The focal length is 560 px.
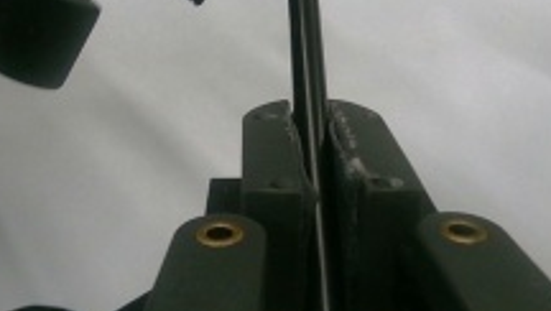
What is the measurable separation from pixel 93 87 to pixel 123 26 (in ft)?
0.16

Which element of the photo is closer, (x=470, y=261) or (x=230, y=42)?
(x=470, y=261)

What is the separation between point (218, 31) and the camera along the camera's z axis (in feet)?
0.94

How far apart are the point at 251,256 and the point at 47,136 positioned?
222mm

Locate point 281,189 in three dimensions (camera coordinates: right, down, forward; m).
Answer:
(0.001, 0.005, 0.082)

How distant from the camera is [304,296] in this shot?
0.09 meters

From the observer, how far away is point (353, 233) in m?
0.08

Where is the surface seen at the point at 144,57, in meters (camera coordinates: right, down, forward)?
(-0.068, -0.051, 0.287)

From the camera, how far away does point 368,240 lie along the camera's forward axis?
0.08m

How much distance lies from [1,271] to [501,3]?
0.799ft

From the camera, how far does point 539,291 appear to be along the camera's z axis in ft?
0.21

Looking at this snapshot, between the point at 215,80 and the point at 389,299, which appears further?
the point at 215,80

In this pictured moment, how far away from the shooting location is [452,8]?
0.26 meters

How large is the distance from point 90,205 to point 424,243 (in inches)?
7.26

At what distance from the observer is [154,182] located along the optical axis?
230 millimetres

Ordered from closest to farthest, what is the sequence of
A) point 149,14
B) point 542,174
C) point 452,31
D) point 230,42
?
point 542,174
point 452,31
point 230,42
point 149,14

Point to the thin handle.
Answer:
(304, 24)

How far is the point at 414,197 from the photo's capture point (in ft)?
0.26
